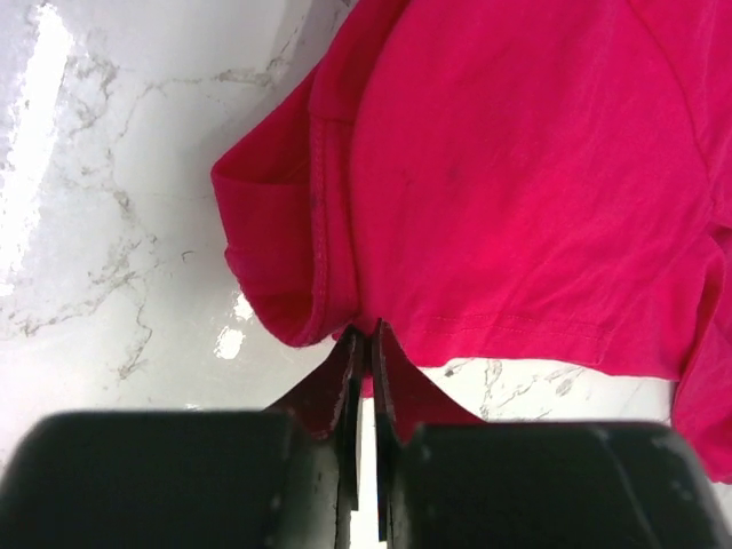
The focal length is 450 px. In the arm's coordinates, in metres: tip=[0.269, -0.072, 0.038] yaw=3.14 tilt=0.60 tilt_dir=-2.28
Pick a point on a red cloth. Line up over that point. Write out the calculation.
Red cloth: at (496, 177)
Going straight down, the gripper lands at: (342, 301)
Offset right in the picture ~ 0.062 m
Offset up in the picture ~ 0.042 m
Picture right, in the arm's axes = (cos(yaw), sin(yaw)) = (cos(3.14), sin(3.14)) = (-1.000, 0.002)
Picture up, in the arm's axes = (-sin(yaw), cos(yaw)) = (-0.002, -1.000)
Move = offset right * picture right + offset up * picture up = 0.062 * (-1.000, 0.002) + 0.042 * (-0.002, -1.000) = (-0.062, -0.042) m
Goal = tip + move = (0.269, -0.072) + (-0.062, -0.042) = (0.207, -0.114) m
Length of the move = sqrt((-0.062)**2 + (-0.042)**2) = 0.075 m
Already lined up (within 0.02 m)? 0.075 >= 0.02, so no
